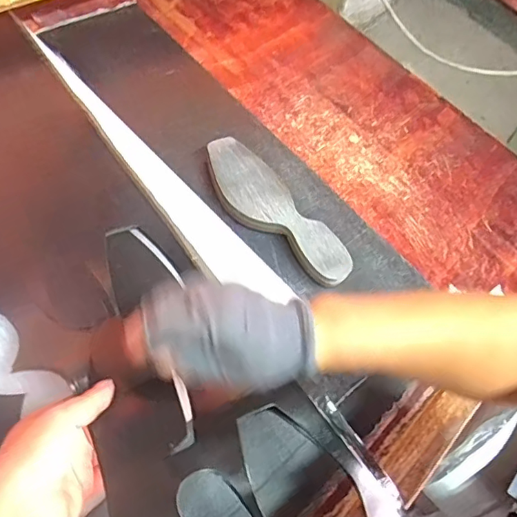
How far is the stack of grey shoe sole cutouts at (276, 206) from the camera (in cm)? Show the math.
Edge pixels: (207, 144), (343, 281)
Actual size ≈ 21.1 cm
Size in the image = √((343 - 207)² + (281 - 144)²) = 193 px
Focal length ≈ 510 px
Distance = focal length · actual size / size in the image = 510 · 21.1 / 193 = 55.8 cm
